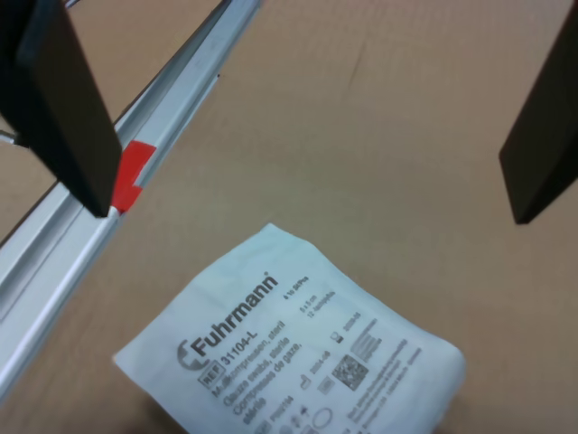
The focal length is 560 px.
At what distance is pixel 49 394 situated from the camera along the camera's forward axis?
0.183 m

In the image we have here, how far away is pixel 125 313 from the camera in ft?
0.676

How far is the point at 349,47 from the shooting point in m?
0.343

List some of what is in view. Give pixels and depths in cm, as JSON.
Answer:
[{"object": "metal rail", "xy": [86, 249], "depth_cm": 22.7}]

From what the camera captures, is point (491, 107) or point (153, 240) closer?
point (153, 240)

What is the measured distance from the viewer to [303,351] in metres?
0.172

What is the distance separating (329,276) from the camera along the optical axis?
7.51 inches

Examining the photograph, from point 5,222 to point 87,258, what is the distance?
0.122 ft

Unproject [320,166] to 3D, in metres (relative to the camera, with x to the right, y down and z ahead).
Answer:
(0.014, -0.024, 0.269)

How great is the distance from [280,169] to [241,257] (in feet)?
0.276

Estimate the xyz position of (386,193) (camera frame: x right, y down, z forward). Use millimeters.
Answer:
(44, -11, 262)

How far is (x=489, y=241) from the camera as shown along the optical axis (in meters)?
0.248

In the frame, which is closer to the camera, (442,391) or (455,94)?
(442,391)

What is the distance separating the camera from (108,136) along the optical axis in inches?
4.51

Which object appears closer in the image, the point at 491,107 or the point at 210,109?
the point at 210,109

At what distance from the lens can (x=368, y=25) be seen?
36.2 cm

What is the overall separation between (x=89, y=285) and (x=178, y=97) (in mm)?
124

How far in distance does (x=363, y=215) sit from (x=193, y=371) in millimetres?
116
